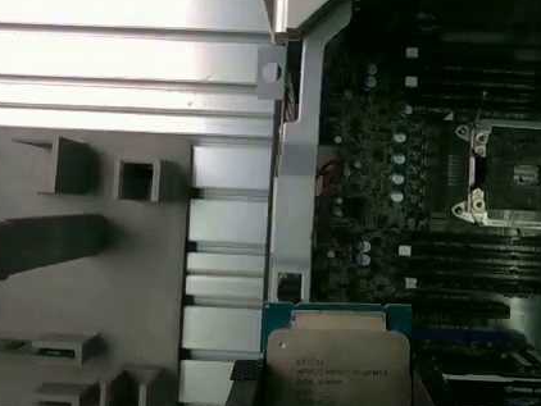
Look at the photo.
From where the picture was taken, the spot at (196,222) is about 15.2 inches away.
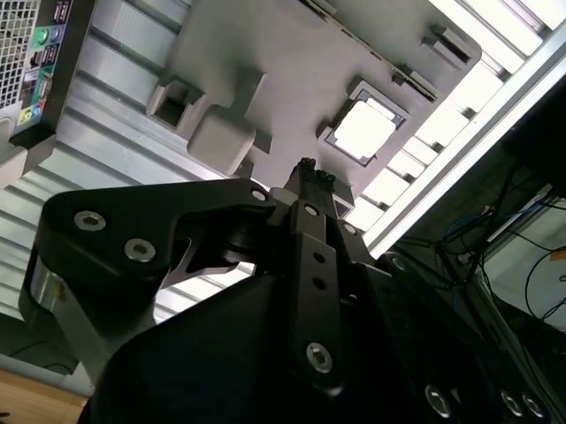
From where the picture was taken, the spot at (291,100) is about 12.2 inches away.
